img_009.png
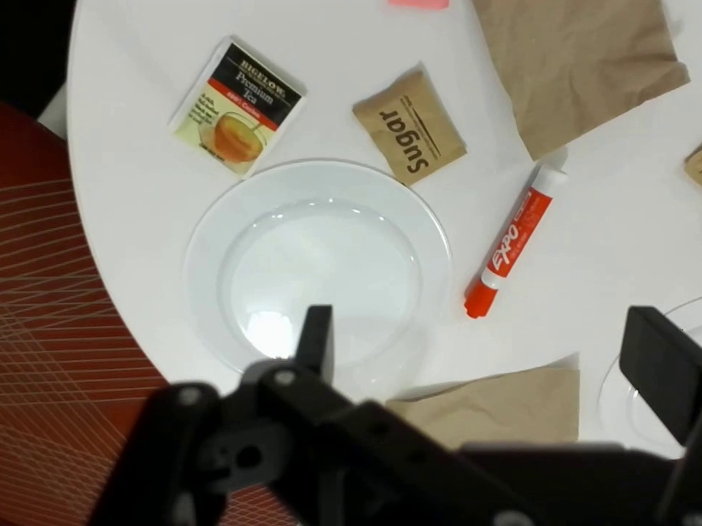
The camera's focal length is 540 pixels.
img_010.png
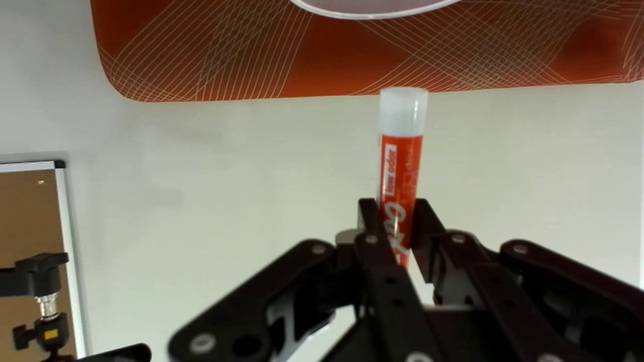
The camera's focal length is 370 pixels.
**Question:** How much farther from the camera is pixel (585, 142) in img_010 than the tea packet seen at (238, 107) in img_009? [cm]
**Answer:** 84.6

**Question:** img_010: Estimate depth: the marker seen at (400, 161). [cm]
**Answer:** 14.2

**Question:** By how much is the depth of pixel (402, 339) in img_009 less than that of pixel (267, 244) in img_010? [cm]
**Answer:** 64.1

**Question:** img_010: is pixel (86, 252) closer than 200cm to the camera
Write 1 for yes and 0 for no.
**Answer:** 1

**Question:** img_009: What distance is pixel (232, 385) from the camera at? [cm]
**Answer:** 40.9

